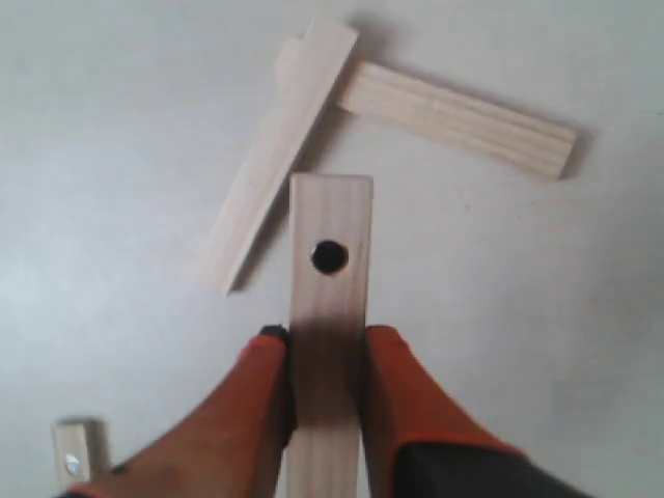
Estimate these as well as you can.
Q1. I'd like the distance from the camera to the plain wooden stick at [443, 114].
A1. Approximately 17.8 cm.

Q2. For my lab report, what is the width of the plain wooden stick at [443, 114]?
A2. Approximately 1.7 cm.

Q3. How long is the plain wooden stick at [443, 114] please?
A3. I make the plain wooden stick at [443, 114] about 7.9 cm.

